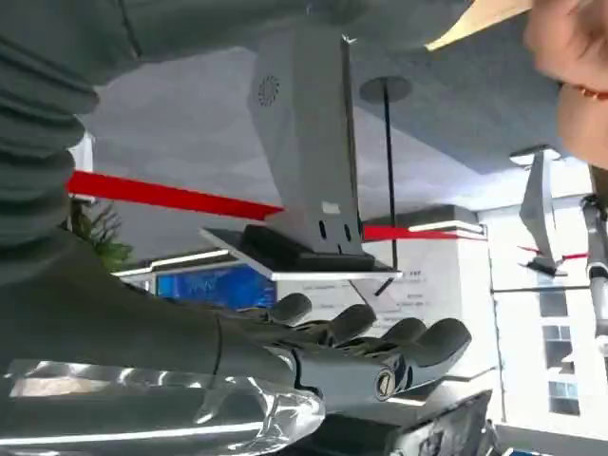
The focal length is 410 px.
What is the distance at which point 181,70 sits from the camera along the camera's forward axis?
190.6 cm

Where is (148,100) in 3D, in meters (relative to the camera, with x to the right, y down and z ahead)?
(-0.783, -0.651, 2.172)

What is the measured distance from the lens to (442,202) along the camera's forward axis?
470.8 centimetres

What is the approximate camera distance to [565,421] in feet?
14.807

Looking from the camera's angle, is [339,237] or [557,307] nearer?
[339,237]

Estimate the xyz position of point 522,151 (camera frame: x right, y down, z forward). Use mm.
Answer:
(1742, -609, 3109)

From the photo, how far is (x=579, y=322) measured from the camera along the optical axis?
4.530m

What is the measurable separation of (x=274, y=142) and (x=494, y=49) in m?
1.298

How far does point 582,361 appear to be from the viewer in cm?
444.6

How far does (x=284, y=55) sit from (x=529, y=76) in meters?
1.550

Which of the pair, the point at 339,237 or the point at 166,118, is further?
the point at 166,118

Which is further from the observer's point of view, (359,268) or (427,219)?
(427,219)

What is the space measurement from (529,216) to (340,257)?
2646 millimetres

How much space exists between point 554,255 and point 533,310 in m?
2.370

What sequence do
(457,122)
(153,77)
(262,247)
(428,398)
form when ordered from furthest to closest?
(428,398), (457,122), (153,77), (262,247)

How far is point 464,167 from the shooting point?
3.464 metres

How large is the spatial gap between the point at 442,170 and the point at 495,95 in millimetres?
1339

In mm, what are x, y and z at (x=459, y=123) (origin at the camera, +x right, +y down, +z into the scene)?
(1012, -677, 2586)

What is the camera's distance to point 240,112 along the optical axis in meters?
2.316

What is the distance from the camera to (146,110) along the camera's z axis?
7.472ft

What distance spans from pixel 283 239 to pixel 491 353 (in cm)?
506.6

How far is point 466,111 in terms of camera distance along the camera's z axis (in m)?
2.405

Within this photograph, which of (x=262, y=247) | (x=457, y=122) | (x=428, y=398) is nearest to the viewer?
(x=262, y=247)
